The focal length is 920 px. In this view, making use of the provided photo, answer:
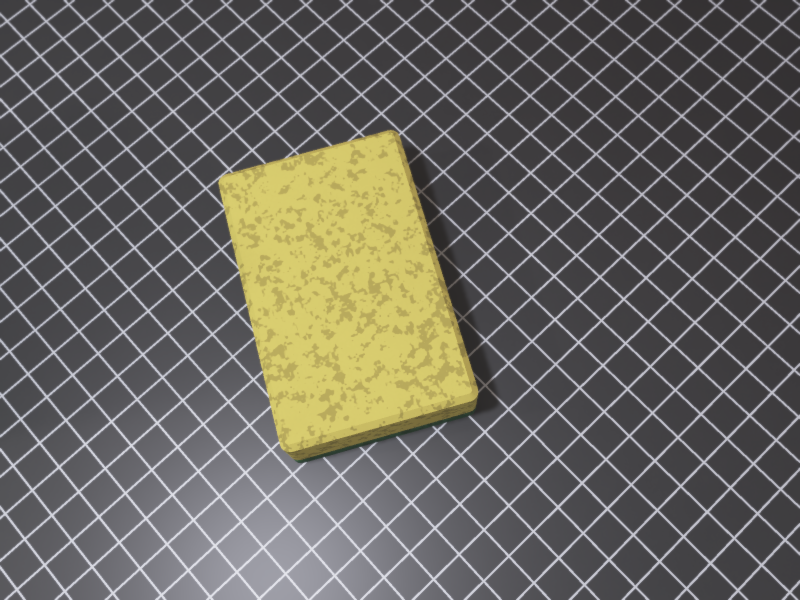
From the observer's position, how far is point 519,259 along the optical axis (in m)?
0.321

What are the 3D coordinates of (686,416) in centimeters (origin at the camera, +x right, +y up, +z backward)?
(9.4, -3.8, -30.2)

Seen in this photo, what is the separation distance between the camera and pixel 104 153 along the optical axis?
0.341 metres

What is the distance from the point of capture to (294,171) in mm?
305

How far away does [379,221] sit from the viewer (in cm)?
29.8

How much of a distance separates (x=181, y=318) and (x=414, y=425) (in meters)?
0.091

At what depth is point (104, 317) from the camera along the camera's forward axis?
0.322 metres

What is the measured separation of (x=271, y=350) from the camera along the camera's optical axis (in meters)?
0.287

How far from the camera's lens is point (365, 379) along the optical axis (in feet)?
0.927

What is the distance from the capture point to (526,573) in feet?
0.948

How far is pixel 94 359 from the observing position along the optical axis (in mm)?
317

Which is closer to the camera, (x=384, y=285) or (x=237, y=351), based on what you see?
(x=384, y=285)

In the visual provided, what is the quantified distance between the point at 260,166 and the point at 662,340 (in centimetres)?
14.6

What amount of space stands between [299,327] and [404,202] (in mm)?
53

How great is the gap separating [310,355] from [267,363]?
13 mm

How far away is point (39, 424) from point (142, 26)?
0.156 m

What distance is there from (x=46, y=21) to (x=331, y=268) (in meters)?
0.166

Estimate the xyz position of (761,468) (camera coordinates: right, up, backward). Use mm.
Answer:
(116, -54, -295)

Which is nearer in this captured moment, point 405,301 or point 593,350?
point 405,301

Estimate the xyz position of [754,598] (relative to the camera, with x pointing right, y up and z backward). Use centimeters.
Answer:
(10.9, -9.2, -28.4)
